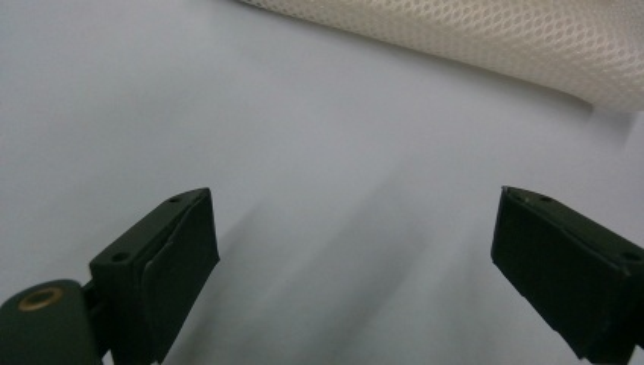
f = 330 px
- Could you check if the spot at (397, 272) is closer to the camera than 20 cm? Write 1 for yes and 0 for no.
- 1
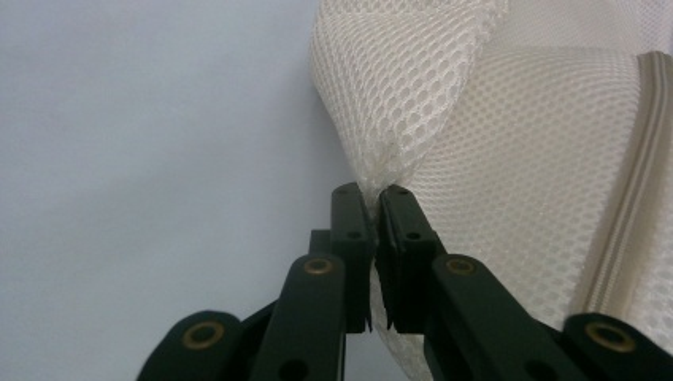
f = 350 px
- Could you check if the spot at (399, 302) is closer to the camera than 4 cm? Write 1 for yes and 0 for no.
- 0
